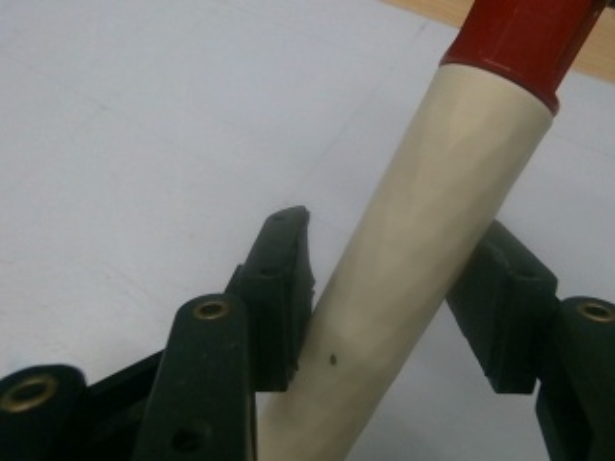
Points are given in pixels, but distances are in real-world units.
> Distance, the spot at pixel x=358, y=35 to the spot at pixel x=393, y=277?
approx. 21.1 cm
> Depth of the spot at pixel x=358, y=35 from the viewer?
approx. 25.0 cm
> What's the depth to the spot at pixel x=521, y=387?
approx. 7.5 cm
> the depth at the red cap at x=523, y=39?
approx. 7.1 cm
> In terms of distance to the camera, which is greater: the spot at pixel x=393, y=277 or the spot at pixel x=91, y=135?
the spot at pixel x=91, y=135
